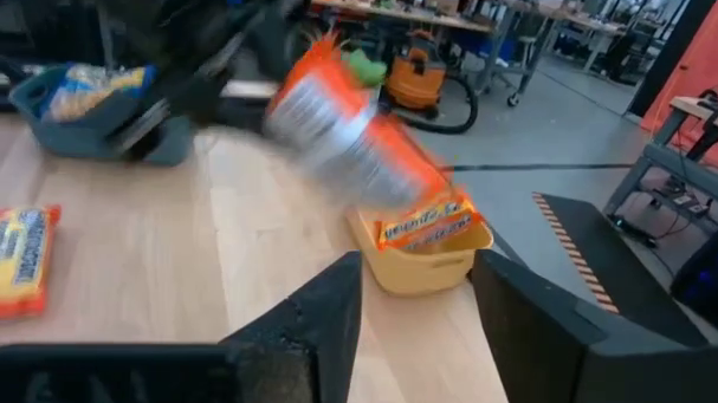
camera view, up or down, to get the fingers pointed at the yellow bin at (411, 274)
down
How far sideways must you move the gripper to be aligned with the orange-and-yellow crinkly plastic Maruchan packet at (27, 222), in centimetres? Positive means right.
-35.8
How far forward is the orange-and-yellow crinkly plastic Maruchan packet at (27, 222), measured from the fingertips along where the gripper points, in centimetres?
24.5
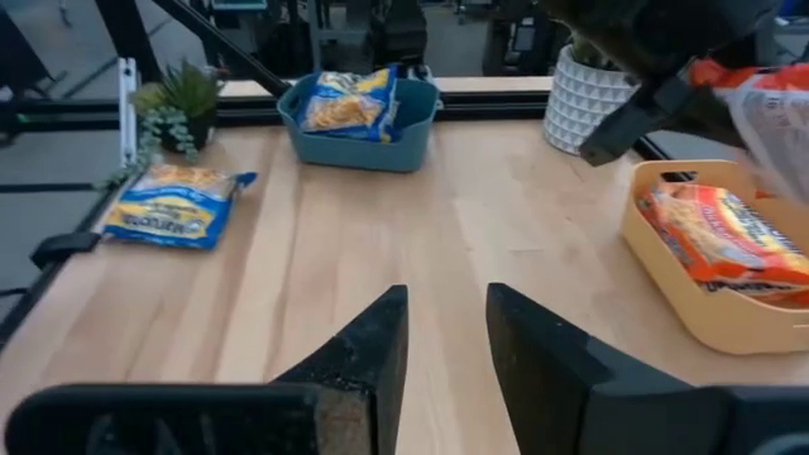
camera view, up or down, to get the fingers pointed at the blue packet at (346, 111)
up
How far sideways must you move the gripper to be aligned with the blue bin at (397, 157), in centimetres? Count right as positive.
-2.3
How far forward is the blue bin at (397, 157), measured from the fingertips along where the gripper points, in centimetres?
42.6
